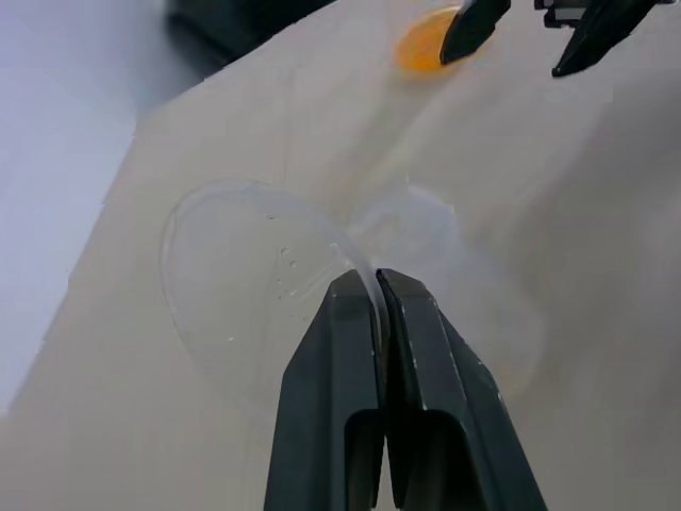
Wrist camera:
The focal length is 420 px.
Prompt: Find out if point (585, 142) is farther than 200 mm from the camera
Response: yes

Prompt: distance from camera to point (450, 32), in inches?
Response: 9.9 in.

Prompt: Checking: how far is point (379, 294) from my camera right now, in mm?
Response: Depth: 85 mm.

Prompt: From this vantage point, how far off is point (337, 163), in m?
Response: It's roughly 0.400 m from the lens.

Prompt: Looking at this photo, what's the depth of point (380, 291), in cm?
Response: Around 8.6 cm.

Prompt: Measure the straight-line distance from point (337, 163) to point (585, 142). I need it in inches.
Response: Somewhere around 8.2 in.

